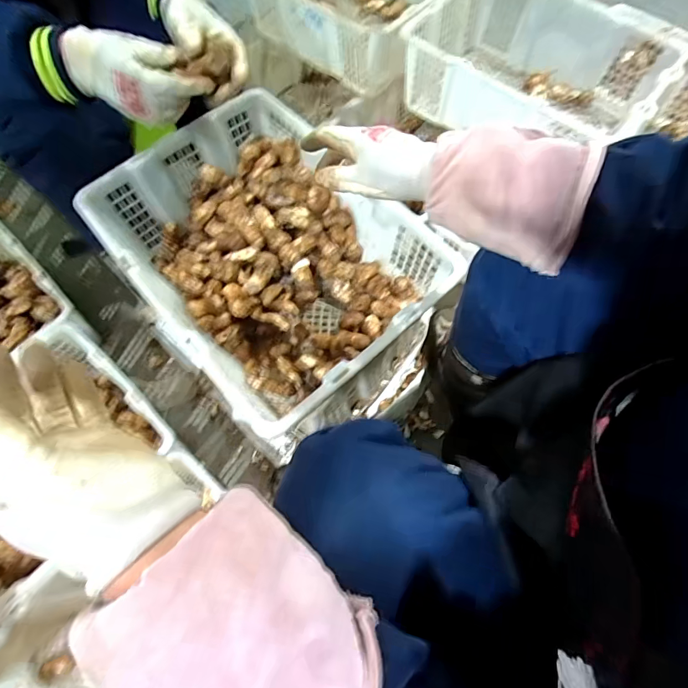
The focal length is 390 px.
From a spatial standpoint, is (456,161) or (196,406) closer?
(456,161)

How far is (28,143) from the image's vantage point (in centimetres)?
56.9

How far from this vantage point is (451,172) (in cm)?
35.4

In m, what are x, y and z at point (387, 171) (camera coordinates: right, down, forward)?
(0.042, -0.168, 0.384)

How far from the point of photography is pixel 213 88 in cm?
50.5

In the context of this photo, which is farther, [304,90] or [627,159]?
[304,90]

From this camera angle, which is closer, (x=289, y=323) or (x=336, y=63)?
(x=289, y=323)

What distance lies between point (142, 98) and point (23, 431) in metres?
0.445

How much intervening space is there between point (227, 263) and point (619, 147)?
0.533 m

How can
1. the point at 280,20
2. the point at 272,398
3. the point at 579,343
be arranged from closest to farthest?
the point at 579,343
the point at 272,398
the point at 280,20

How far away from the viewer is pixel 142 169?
60.9 cm

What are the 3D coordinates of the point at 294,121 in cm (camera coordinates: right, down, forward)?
(-8.1, -36.5, 64.6)

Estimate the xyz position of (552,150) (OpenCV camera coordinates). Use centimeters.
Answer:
(17.5, -16.2, 33.1)

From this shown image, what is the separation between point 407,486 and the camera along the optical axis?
33.0 centimetres

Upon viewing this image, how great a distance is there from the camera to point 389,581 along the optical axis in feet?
0.921

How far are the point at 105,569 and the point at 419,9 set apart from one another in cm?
110.5

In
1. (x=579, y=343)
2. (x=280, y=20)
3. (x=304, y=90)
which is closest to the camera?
(x=579, y=343)

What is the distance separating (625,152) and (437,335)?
0.556m

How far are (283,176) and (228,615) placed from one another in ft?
2.166

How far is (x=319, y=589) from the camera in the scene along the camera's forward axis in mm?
227

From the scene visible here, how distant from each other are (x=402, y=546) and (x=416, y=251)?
1.370 feet

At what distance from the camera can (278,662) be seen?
0.612 feet

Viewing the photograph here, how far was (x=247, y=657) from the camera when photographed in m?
0.181
